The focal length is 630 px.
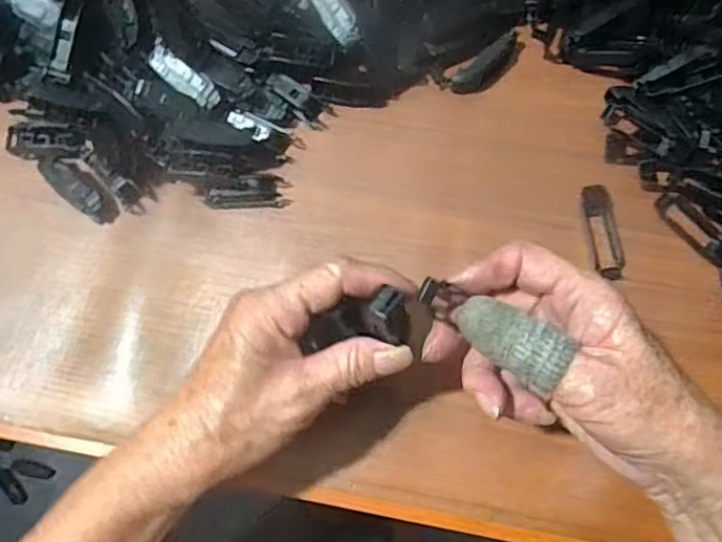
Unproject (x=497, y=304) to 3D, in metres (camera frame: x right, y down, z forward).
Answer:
(0.058, 0.014, 0.261)

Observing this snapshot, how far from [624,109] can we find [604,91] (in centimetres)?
2.0

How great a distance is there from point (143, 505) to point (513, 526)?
0.627 ft

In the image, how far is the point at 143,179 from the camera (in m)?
0.395

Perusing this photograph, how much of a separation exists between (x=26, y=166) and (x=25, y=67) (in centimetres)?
6.3

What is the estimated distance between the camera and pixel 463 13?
392 millimetres

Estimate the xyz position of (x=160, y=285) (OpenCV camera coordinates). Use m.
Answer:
(-0.120, 0.008, 0.387)

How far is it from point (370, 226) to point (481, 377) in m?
0.152

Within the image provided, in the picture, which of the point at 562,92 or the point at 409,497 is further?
the point at 562,92

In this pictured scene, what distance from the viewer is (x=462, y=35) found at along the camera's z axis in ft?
1.306

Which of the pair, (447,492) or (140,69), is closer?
(447,492)

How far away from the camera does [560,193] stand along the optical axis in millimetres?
384

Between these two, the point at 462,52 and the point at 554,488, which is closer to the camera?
the point at 554,488

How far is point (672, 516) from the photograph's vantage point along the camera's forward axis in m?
0.273

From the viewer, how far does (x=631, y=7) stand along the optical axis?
0.370 m

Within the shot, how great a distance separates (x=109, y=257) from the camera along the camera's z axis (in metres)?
0.394

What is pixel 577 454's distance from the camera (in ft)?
1.118

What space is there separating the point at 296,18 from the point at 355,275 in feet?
0.611

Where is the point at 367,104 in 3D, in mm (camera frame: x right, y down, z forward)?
(5, -111, 409)

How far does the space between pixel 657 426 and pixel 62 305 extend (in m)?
0.332

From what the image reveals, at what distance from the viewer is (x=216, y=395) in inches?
10.82
